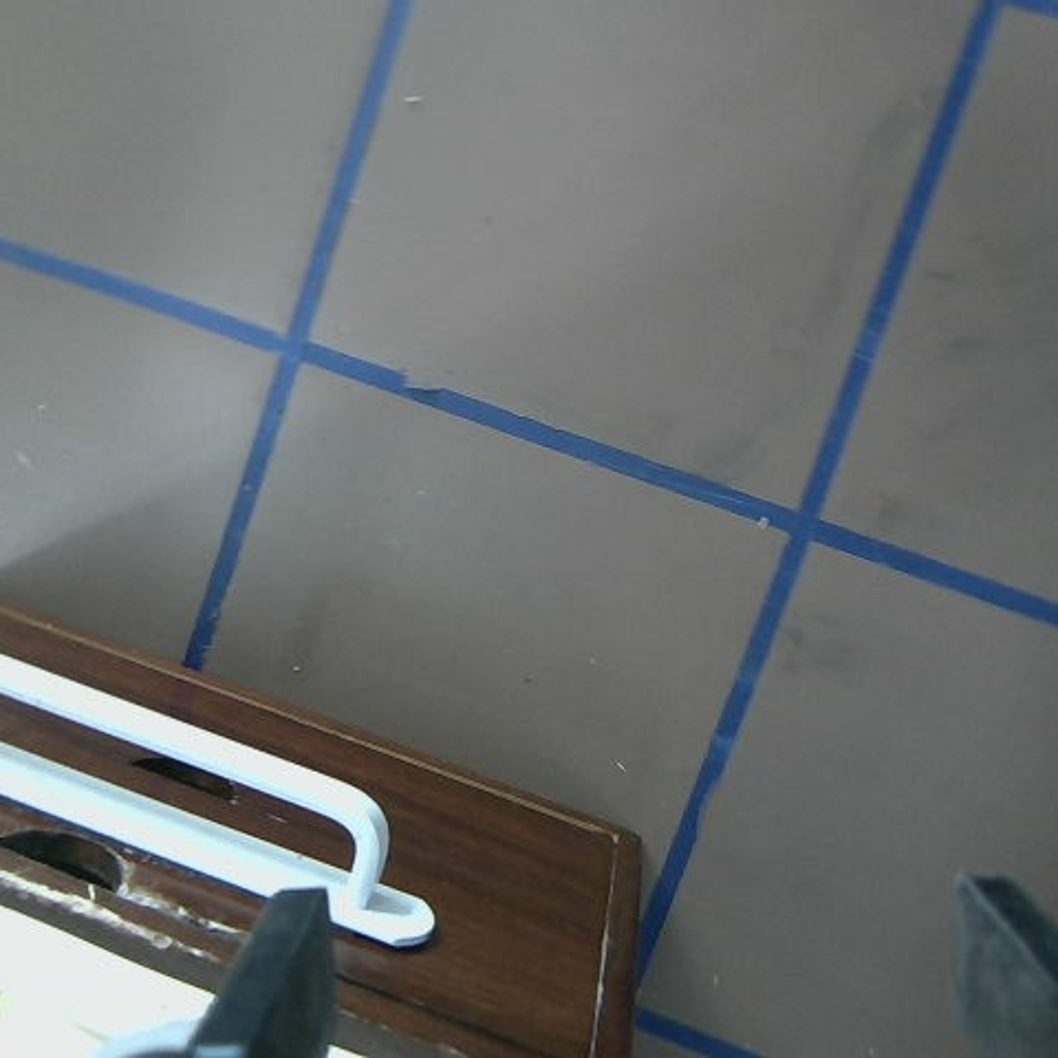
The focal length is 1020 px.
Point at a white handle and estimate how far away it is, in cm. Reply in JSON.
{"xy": [371, 909], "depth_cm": 31.2}
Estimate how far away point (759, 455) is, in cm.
44.8
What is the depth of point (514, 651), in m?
0.47
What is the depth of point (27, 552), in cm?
48.9
